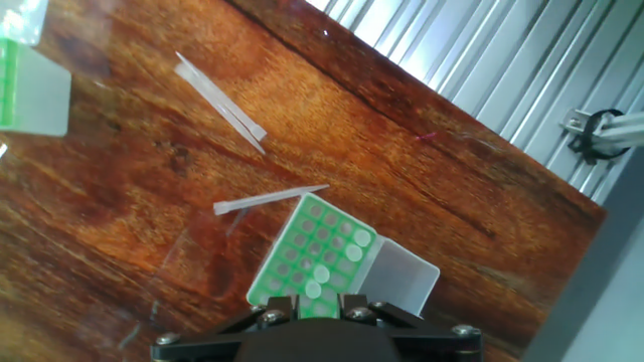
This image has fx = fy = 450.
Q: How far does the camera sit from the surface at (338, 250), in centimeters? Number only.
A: 46.1
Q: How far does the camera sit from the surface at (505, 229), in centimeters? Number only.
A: 62.0
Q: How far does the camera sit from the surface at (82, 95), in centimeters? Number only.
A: 56.8
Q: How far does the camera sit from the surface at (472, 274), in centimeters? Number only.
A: 61.6
